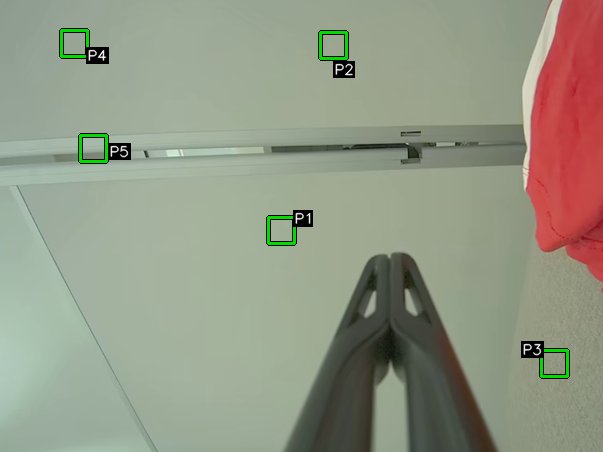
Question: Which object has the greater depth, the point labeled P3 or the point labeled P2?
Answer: The farther one is the point labeled P2.

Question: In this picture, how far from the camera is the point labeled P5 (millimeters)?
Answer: I'd estimate 501 mm.

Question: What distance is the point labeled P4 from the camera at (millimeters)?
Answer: Close to 464 mm.

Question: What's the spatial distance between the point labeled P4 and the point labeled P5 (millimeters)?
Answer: About 112 mm apart.

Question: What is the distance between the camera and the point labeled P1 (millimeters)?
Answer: It's about 522 mm away.

